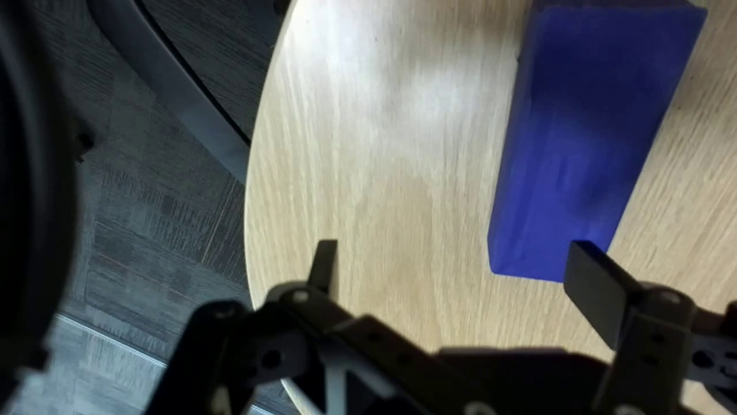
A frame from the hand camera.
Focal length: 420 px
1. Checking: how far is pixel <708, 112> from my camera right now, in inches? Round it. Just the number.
7
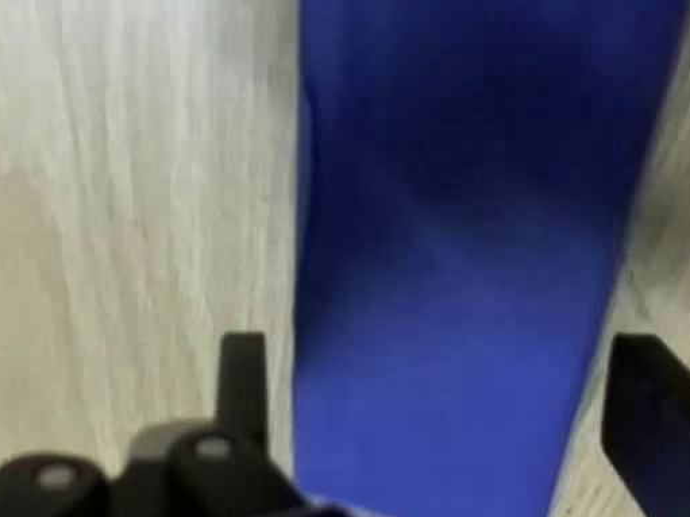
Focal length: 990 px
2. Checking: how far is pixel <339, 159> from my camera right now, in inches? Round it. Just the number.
6
